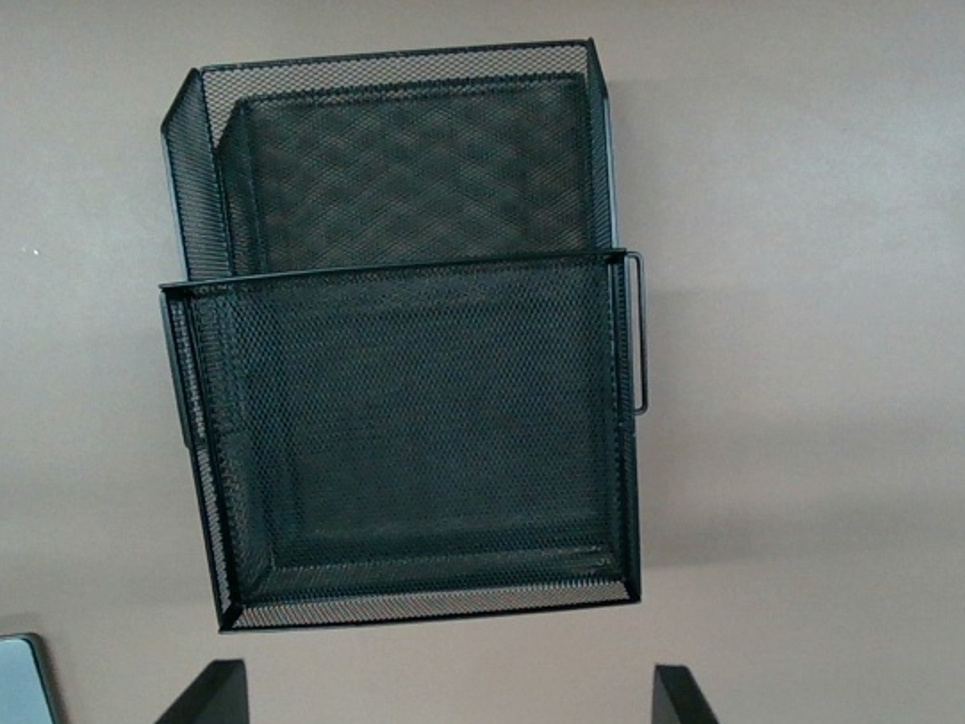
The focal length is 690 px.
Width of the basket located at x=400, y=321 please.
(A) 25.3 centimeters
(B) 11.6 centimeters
A
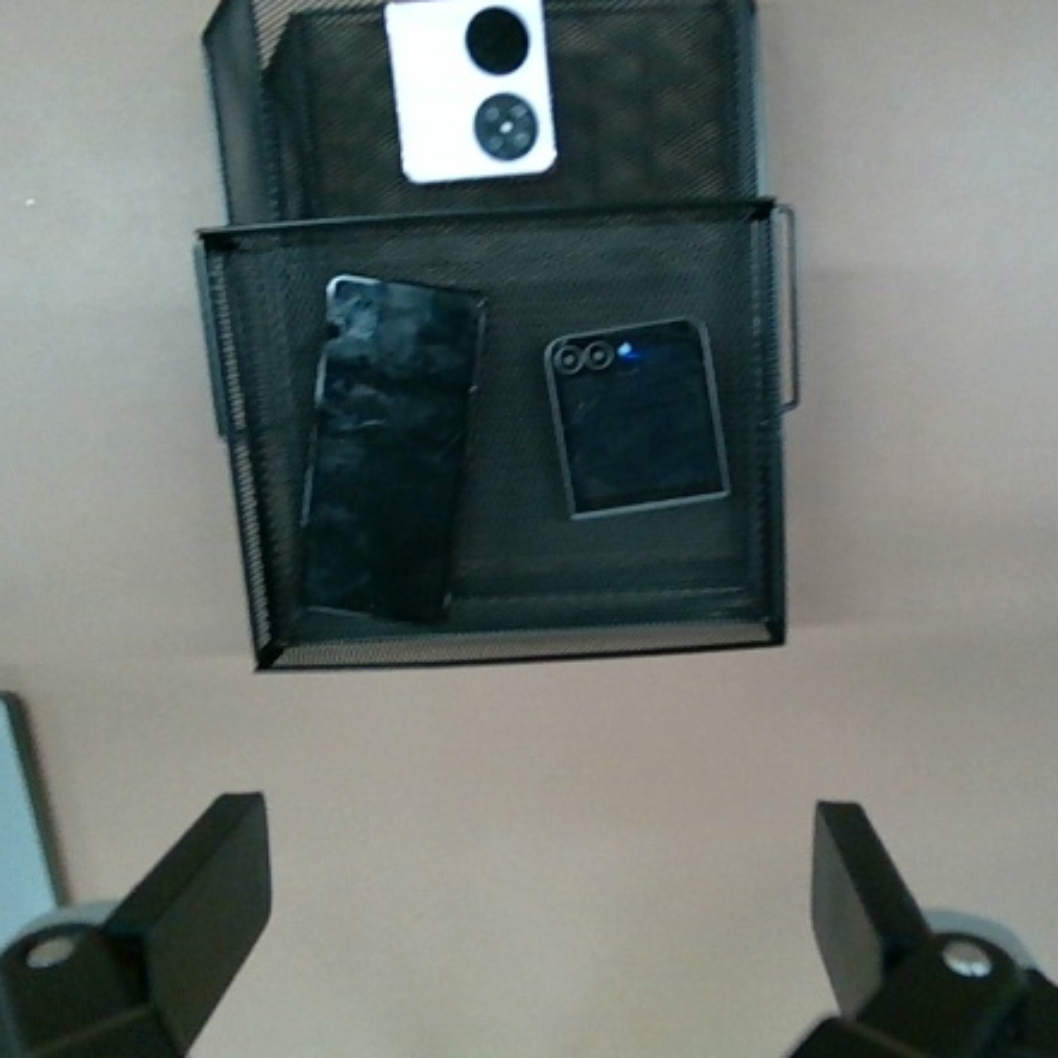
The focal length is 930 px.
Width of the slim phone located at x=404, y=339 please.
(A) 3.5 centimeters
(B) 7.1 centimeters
B
